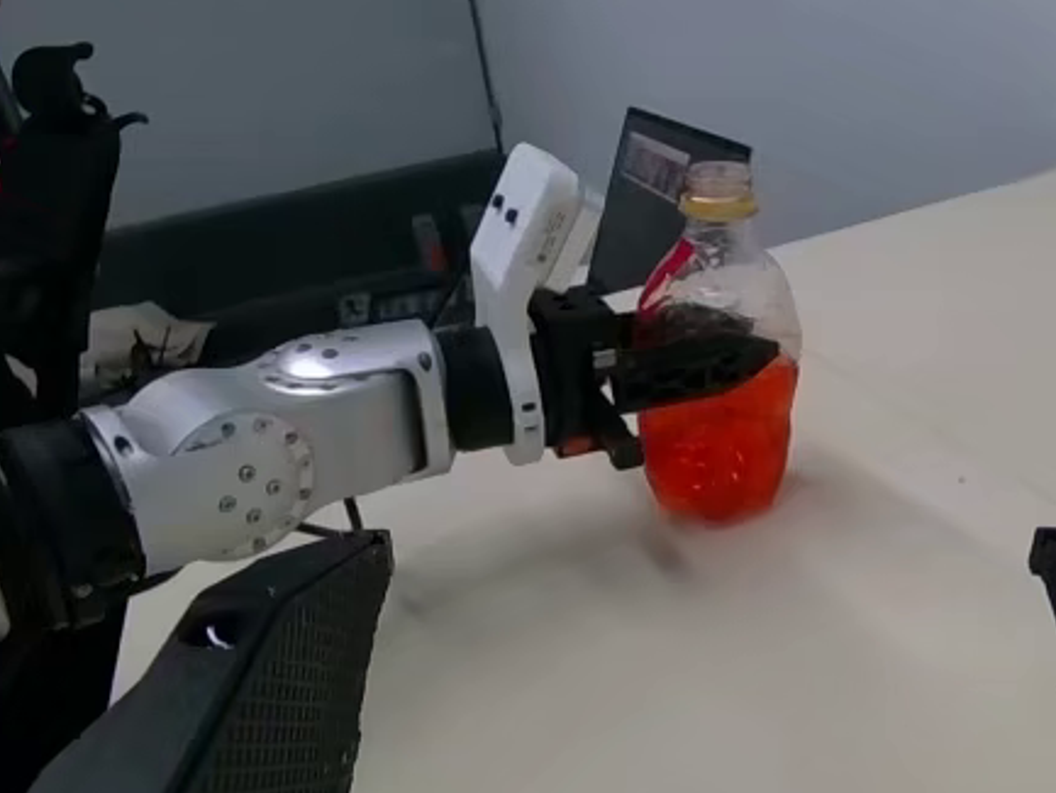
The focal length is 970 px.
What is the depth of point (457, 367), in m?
0.353
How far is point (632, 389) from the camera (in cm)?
38.0
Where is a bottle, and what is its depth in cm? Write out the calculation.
Pixel: (715, 452)
Edges: (718, 164), (718, 523)
Size in the image = 523 - 164 = 359 px
Actual size ≈ 15.2 cm
Depth = focal length × actual size / size in the image = 970 × 15.2 / 359 = 41.1 cm
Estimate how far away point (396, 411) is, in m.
0.346
